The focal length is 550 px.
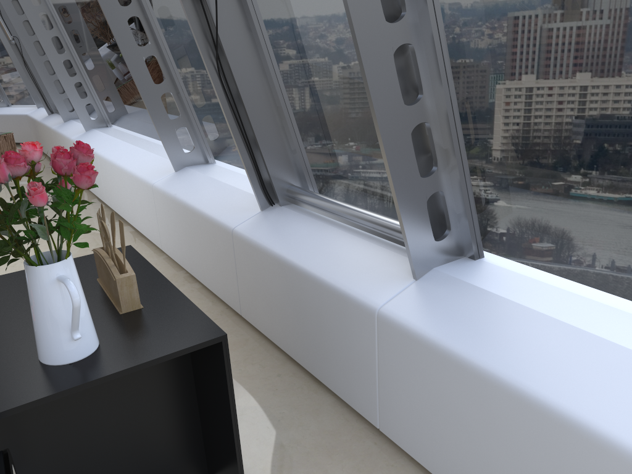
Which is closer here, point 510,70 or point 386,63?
point 510,70

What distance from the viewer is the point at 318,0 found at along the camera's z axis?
2.37 metres

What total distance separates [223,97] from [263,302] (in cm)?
116

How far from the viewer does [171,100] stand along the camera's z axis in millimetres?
4720

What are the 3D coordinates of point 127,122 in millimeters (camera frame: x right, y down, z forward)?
(-2238, -1359, 6496)

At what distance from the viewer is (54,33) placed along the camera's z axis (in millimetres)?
6856

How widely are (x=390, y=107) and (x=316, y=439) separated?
146 centimetres

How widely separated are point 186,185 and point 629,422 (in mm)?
3409

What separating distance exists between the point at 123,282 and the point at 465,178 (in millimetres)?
1337

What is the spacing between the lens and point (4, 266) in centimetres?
466

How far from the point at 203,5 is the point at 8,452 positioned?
2.24 m

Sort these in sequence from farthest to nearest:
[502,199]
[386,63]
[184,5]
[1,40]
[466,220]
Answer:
[1,40] → [184,5] → [466,220] → [502,199] → [386,63]

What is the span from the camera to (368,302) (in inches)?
88.5

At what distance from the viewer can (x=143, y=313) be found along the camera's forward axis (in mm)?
1769

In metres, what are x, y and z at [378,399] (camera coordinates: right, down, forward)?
(0.26, 0.69, 2.33)

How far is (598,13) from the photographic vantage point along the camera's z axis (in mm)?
1439

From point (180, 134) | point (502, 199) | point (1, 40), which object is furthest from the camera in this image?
point (1, 40)

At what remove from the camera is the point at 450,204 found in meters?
2.26

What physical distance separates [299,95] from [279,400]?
1.58 m

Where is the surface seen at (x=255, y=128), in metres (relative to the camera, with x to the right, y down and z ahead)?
(-0.34, -0.61, 3.08)

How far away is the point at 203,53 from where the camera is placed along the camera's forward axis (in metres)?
2.90

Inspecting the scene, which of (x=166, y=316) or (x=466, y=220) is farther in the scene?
(x=466, y=220)

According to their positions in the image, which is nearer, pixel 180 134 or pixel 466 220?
pixel 466 220
